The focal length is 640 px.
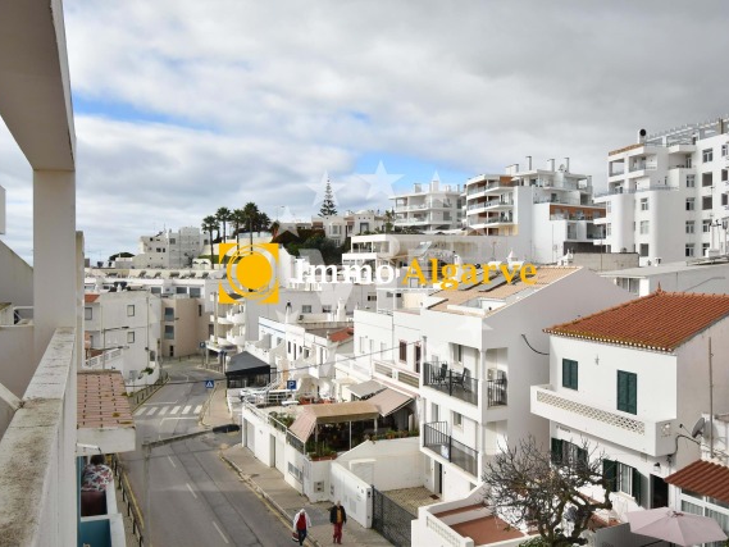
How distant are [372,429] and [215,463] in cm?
852

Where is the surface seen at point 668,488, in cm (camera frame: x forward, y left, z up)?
(1485, -707, -501)

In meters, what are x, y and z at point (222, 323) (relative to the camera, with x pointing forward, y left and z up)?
(62.24, 13.67, -4.81)

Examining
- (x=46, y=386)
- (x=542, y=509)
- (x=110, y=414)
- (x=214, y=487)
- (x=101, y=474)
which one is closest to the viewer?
(x=46, y=386)

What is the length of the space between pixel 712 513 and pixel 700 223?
43.3 metres

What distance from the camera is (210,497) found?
25807 mm

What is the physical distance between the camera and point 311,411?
88.2 ft

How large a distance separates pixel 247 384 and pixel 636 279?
2846 centimetres

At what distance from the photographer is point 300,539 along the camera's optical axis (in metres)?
20.1

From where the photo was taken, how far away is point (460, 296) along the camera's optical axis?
85.1 feet

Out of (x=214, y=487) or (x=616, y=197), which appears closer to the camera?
(x=214, y=487)

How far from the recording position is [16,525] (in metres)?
1.90

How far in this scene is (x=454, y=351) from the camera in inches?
896

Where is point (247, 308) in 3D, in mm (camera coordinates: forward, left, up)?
(57136, 10296, -3058)

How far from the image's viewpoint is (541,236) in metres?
69.9

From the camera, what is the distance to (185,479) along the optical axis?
2815 centimetres

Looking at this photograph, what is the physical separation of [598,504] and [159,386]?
151ft

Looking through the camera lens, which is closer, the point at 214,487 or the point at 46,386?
the point at 46,386

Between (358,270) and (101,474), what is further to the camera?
(358,270)

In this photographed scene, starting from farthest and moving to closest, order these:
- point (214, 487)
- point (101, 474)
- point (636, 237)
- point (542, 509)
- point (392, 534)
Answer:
point (636, 237) → point (214, 487) → point (392, 534) → point (101, 474) → point (542, 509)

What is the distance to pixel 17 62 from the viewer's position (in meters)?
3.53

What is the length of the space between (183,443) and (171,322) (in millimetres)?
36176

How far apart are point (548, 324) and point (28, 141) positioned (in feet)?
59.5
